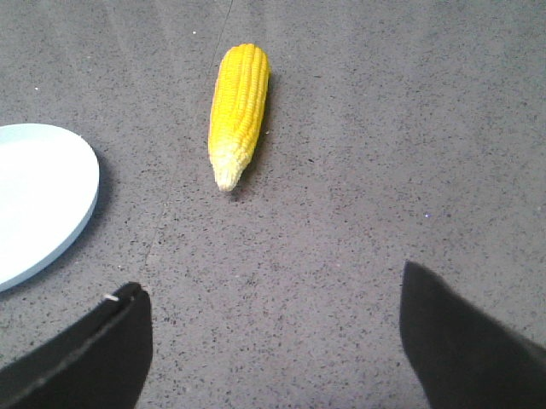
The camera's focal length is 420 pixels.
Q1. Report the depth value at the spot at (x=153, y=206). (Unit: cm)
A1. Roughly 36.2 centimetres.

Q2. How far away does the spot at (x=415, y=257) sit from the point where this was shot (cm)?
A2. Maybe 31.9 centimetres.

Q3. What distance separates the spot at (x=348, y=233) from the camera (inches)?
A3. Looks like 13.2 inches.

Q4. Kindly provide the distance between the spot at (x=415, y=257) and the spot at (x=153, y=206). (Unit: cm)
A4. roughly 21.8 centimetres

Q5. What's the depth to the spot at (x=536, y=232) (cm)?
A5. Maybe 32.9 centimetres.

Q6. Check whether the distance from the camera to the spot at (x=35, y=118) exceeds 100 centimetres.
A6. no

